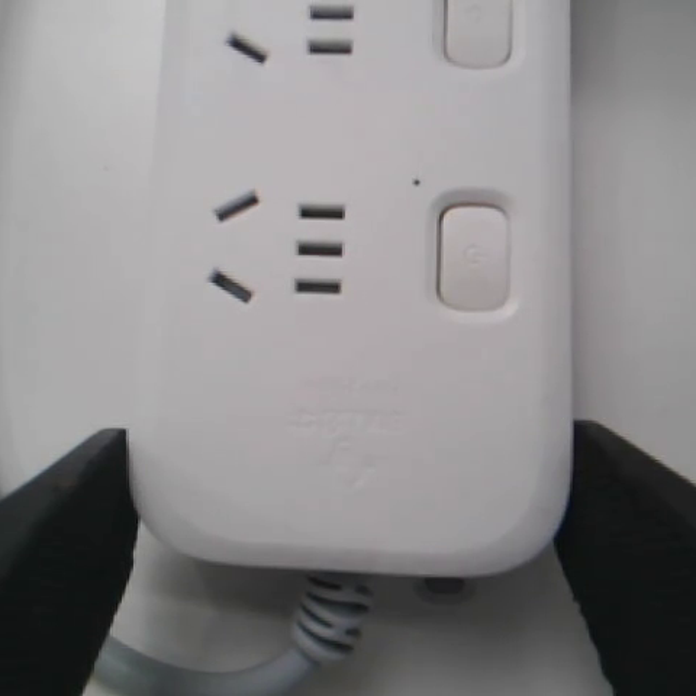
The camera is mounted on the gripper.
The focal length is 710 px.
Taking the switch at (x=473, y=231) as the fixed target, in which direction, right or left, must the power strip travel within the frame? -> right
Which direction in the image, down or up, should the power strip be moved toward the switch? -> up
